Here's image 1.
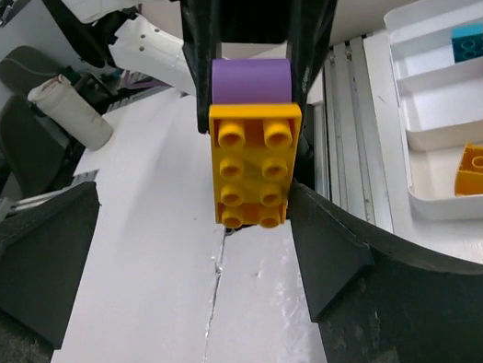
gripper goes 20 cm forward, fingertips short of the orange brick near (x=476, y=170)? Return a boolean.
false
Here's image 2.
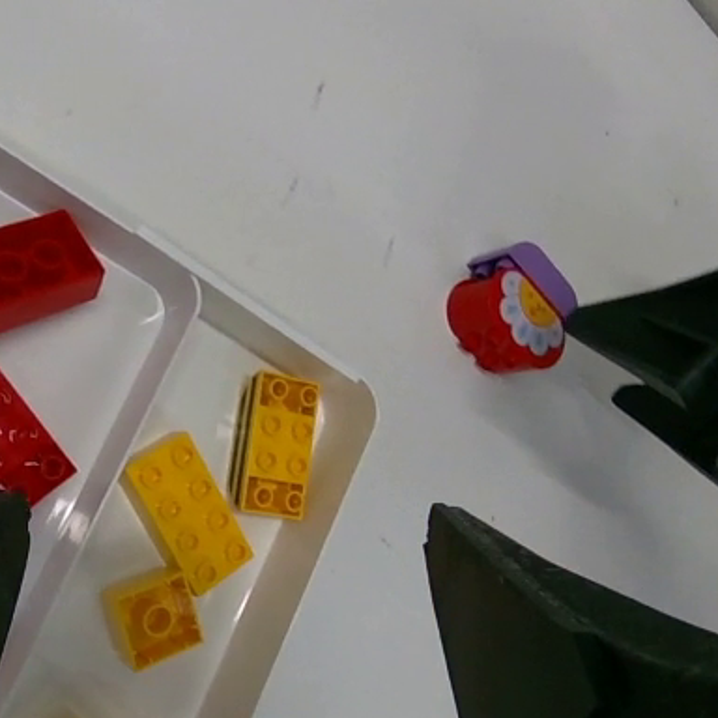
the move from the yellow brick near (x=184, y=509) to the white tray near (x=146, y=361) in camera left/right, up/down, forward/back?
left 1.7 cm, up 6.2 cm, forward 1.0 cm
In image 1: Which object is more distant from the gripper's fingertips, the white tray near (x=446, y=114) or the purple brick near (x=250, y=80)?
the white tray
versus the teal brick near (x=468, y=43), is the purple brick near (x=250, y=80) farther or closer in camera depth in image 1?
closer
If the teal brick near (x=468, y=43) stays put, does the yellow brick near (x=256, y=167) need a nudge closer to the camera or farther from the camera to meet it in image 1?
farther
